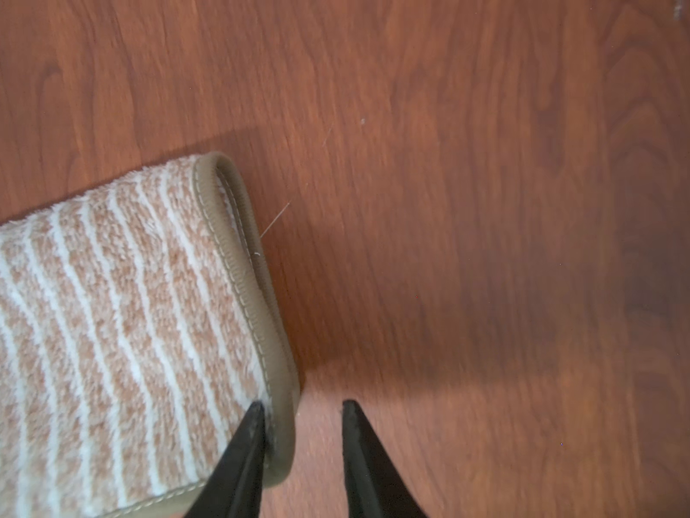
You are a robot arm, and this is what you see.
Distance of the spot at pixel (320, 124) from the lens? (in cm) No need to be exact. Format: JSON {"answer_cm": 13}
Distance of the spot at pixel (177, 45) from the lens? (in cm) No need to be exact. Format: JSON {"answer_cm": 12}
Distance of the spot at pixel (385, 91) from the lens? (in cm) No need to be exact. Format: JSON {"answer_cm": 13}
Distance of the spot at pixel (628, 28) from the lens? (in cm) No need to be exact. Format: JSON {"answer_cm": 13}
